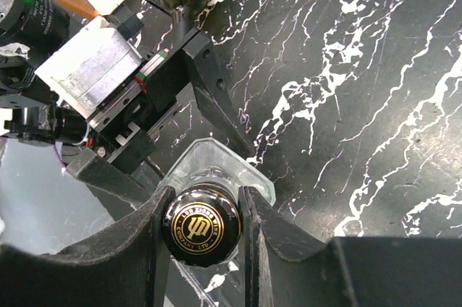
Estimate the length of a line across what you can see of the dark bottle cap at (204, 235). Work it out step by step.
Actual size ≈ 3.0 cm
Edges: (188, 188), (214, 264)
Size in pixels = √((214 - 188)² + (264 - 188)²) = 80 px
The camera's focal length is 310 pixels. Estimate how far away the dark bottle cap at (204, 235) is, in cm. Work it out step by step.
Depth = focal length · actual size / size in pixels = 310 · 3.0 / 80 = 11.6 cm
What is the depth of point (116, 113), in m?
0.22
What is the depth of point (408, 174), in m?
0.30
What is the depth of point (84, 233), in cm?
56.9
